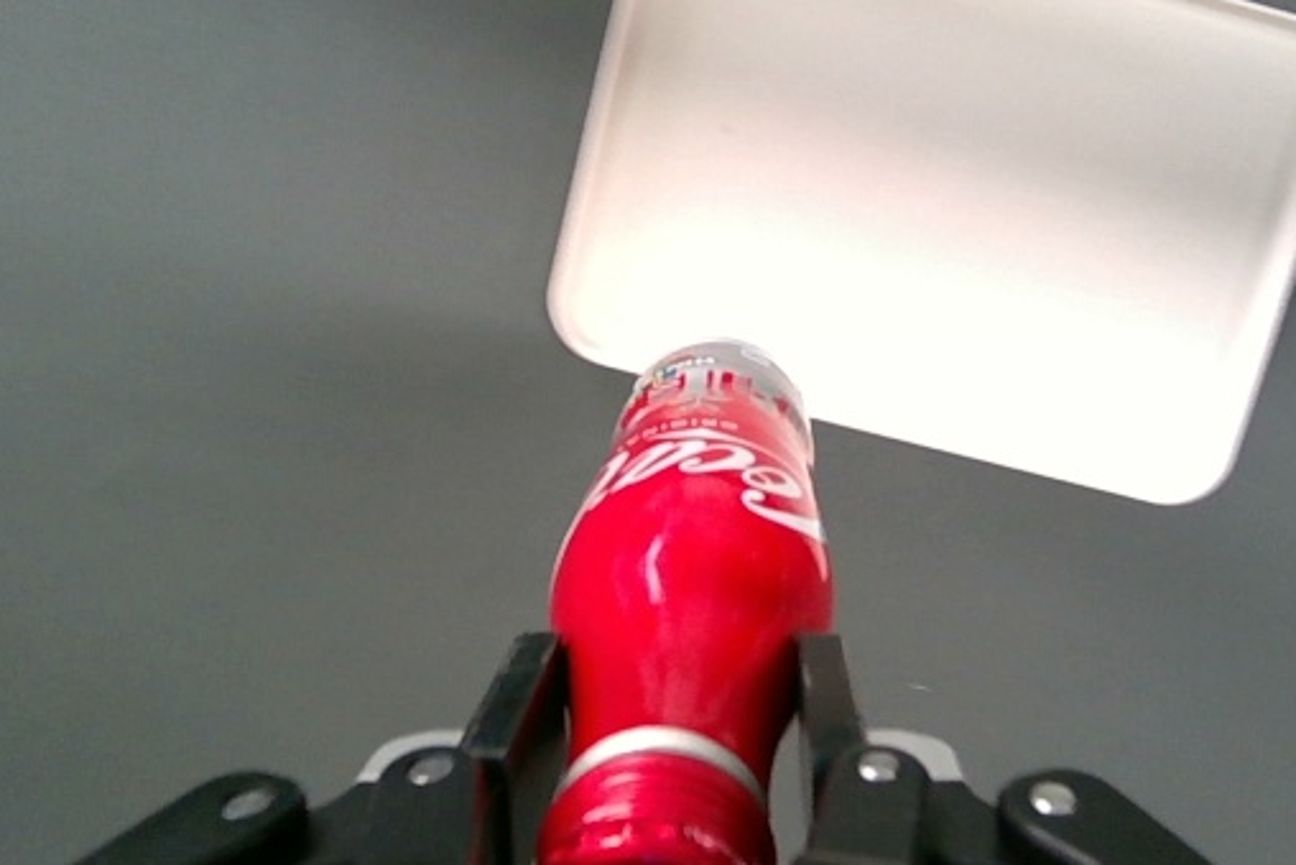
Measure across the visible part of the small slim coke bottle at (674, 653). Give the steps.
Real size ≈ 3.4 cm
Edge pixels: (562, 645), (796, 663)
Size in the image = √((796 − 562)² + (663 − 645)²) = 235 px
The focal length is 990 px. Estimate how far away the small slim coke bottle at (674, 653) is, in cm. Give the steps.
Depth = focal length × real size / size in the image = 990 × 3.4 / 235 = 14.3 cm
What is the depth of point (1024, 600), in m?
0.560
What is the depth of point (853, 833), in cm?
9.4
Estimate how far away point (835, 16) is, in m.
0.512
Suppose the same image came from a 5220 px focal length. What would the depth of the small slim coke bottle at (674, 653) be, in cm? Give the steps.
Depth = focal length × real size / size in the image = 5220 × 3.4 / 235 = 75.5 cm
